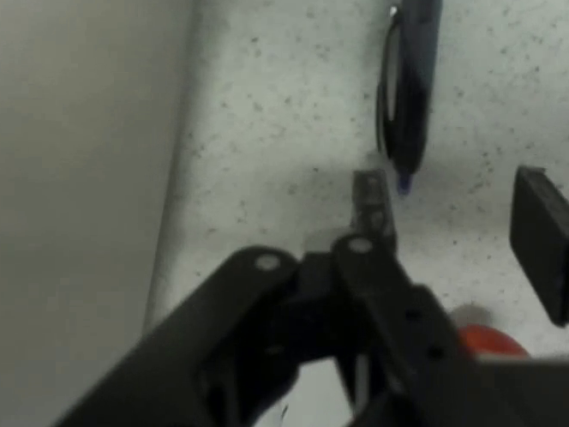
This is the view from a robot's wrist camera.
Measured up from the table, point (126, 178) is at 15 mm.
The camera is 154 mm above the table.
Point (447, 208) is 0 mm above the table.
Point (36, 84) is 17 mm above the table.
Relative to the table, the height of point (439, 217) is 0 mm.
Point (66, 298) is 15 mm above the table.
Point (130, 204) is 15 mm above the table.
